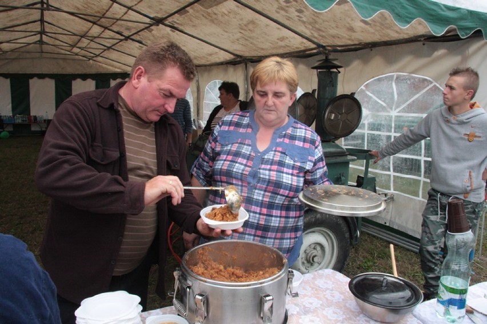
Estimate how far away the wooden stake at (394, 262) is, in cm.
165.6
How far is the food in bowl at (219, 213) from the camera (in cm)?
164.6
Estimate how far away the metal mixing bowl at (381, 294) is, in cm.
147.8
